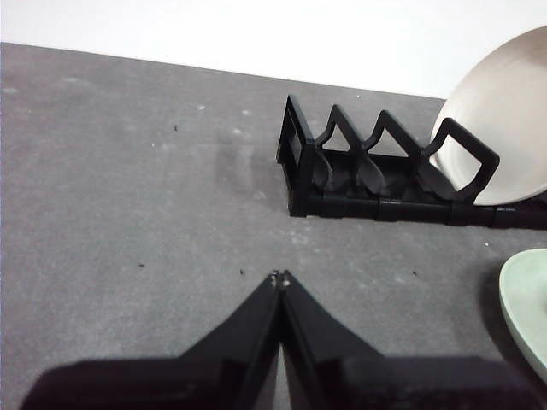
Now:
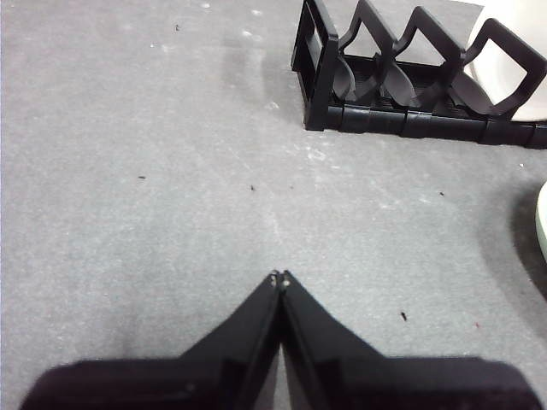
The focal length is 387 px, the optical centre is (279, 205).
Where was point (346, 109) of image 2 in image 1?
[325, 198]
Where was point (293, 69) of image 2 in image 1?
[278, 162]
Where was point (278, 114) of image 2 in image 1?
[265, 203]
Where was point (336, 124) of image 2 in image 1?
[317, 210]
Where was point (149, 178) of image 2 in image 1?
[147, 266]
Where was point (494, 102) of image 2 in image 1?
[457, 189]
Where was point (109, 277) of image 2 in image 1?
hidden
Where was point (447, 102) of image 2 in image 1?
[416, 188]
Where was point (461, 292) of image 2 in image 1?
hidden
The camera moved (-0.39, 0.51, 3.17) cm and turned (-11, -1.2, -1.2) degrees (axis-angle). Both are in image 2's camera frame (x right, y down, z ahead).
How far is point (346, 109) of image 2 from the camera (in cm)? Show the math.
In image 1: (325, 198)
Lens distortion: small
Corrected for the turn = (325, 198) rotated by (11, 1.2, 1.2) degrees = (335, 123)
Disparity in y = 123 - 109 = 14 px
Pixels from centre = 123 - 205 = -82 px
Depth = (focal length * move down - pixels from centre * move ahead) / disparity = (387 * 0.51 - (-82) * 3.17) / 14 = (197.37 - (-259.94)) / 14 = 457.31 / 14 = 32.7 cm
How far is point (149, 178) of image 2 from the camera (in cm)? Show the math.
In image 1: (147, 266)
Lens distortion: small
Corrected for the turn = (147, 266) rotated by (11, 1.2, 1.2) degrees = (157, 188)
Disparity in y = 188 - 178 = 10 px
Pixels from centre = 188 - 205 = -17 px
Depth = (focal length * move down - pixels from centre * move ahead) / disparity = (387 * 0.51 - (-17) * 3.17) / 10 = (197.37 - (-53.89)) / 10 = 251.26 / 10 = 25.1 cm
